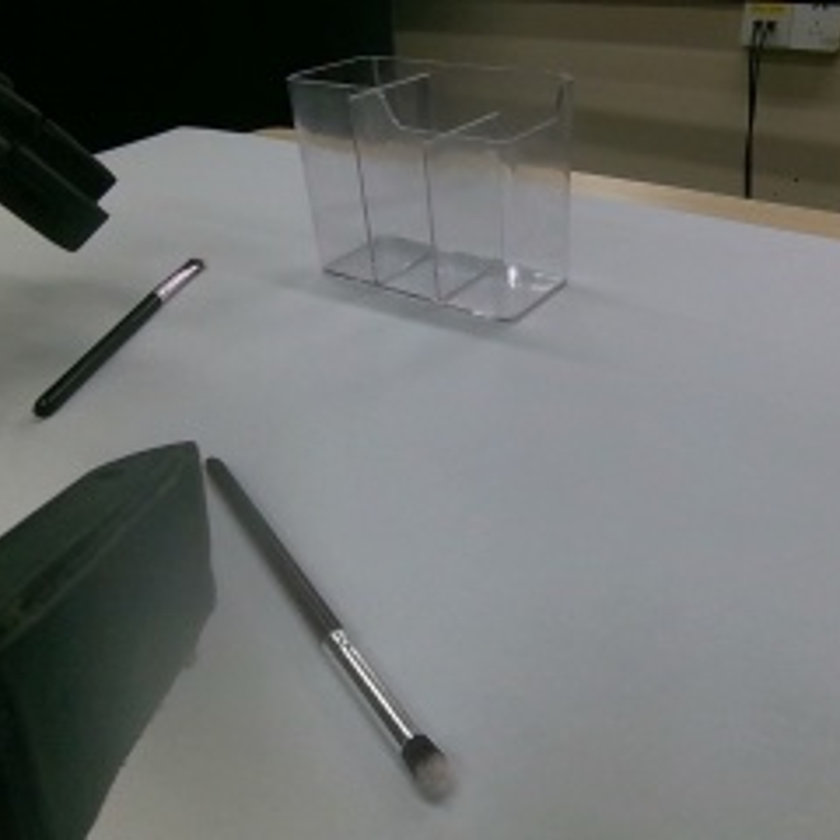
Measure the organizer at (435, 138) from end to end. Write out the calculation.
True span ≈ 13.2 cm
Opposite edges: (309, 189), (568, 189)
Span in pixels = 568 − 309 = 259 px
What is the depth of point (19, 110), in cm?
34.3
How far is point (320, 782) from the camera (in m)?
0.177
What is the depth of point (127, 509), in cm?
7.1
